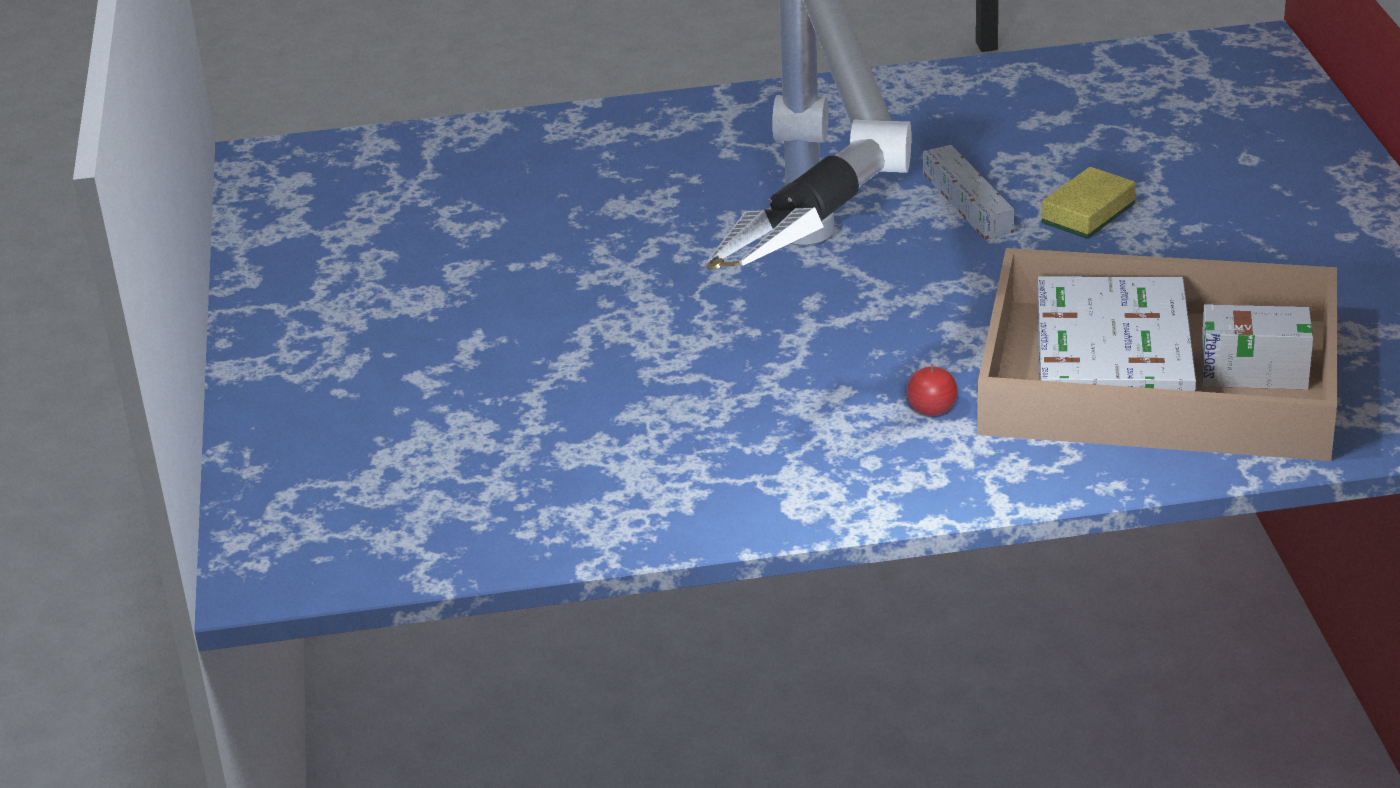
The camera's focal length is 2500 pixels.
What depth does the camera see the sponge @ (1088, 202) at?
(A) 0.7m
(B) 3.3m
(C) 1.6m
B
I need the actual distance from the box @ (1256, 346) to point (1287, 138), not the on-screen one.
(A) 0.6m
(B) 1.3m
A
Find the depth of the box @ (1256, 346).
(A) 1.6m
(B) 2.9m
B
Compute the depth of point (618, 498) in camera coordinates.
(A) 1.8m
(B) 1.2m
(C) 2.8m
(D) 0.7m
C
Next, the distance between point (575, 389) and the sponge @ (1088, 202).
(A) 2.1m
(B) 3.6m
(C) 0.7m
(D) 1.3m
C
